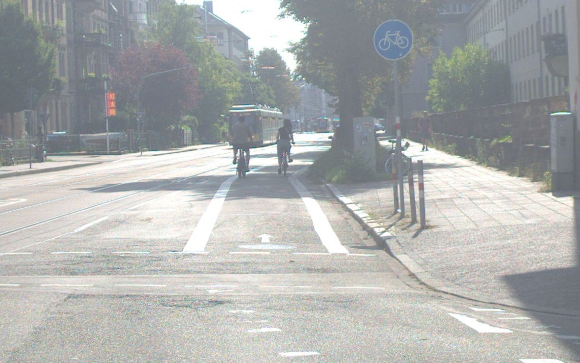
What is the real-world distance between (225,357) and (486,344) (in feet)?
5.78

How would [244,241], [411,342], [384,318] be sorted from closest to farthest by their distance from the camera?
[411,342] < [384,318] < [244,241]

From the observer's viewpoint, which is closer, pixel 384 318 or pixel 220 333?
pixel 220 333

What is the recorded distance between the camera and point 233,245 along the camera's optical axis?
20332mm

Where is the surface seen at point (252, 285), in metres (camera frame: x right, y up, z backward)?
(-0.35, -0.96, -15.50)

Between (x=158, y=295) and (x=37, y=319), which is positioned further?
(x=158, y=295)

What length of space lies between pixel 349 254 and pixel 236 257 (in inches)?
55.0

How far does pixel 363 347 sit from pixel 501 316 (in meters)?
2.43

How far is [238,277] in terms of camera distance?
16.2m

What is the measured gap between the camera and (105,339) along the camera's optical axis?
11500 mm

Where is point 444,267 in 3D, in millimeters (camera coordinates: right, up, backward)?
(1622, -904, -17394)

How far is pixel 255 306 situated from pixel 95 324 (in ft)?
5.61

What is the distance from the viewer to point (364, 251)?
64.8 feet

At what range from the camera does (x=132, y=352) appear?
1091 centimetres

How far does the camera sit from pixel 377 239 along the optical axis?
73.0 ft

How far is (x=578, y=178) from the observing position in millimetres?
27575

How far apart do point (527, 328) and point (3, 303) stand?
15.0 ft

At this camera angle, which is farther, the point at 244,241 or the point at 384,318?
the point at 244,241

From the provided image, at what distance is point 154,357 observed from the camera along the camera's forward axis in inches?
420

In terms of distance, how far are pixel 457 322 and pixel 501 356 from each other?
2.24m

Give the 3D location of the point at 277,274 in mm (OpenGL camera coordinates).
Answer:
(-129, -926, -16584)

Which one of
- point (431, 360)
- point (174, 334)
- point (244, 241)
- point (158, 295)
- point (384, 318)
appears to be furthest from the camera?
point (244, 241)

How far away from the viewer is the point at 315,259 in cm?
1850
